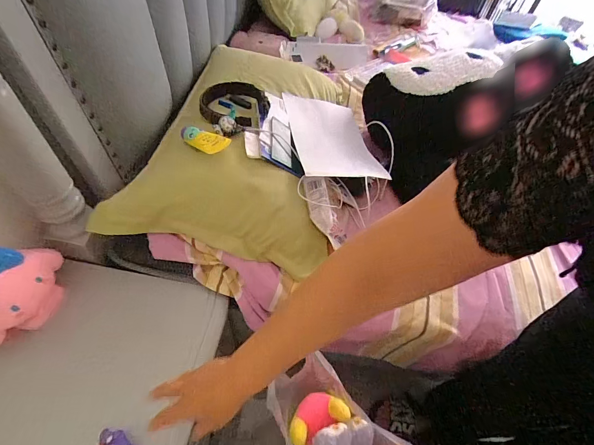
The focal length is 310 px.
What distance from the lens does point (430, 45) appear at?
135.6 cm

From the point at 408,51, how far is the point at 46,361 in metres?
1.508

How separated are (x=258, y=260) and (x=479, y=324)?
47.5 centimetres

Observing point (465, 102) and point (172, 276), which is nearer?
point (172, 276)

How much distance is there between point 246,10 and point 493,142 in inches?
58.53

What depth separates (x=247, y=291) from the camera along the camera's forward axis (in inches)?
24.51

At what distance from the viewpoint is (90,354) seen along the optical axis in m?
0.609

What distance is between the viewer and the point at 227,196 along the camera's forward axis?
0.570m

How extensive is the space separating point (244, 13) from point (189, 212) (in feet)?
3.925

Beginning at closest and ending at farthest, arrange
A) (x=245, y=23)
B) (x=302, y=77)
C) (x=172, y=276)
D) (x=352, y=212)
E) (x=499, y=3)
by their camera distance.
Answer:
1. (x=172, y=276)
2. (x=352, y=212)
3. (x=302, y=77)
4. (x=245, y=23)
5. (x=499, y=3)

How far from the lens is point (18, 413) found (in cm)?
52.0

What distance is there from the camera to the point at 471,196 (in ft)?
0.724

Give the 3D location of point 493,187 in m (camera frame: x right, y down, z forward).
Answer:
(0.133, -0.024, 0.207)

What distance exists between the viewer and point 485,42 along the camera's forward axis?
1.339m

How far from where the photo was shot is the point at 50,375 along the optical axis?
57.5cm

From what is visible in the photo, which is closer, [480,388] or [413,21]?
[480,388]

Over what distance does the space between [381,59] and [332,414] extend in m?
1.186

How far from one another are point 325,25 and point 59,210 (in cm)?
120.1

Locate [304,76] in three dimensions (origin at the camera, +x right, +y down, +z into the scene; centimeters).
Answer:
(2.4, -44.4, 93.1)

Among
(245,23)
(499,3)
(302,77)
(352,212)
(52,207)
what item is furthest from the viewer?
(499,3)

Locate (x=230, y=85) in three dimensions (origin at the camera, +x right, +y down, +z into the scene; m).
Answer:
(-0.156, -0.322, 0.721)

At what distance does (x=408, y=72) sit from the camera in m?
0.786

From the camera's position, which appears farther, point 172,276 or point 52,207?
point 172,276
